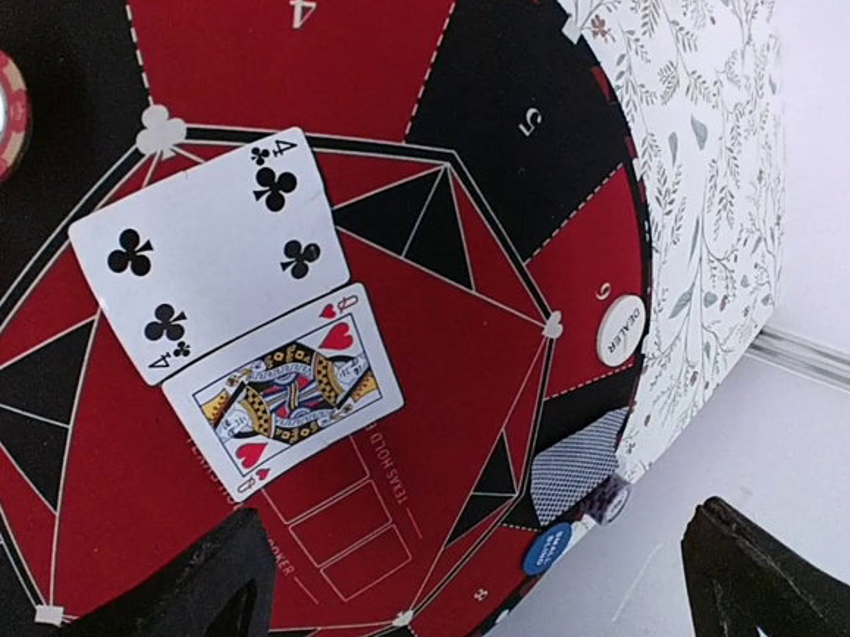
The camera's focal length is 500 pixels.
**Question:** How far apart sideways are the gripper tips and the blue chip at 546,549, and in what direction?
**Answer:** Roughly 5.4 centimeters to the right.

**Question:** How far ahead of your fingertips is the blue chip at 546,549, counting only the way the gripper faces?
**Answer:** Estimated 15.1 centimeters.

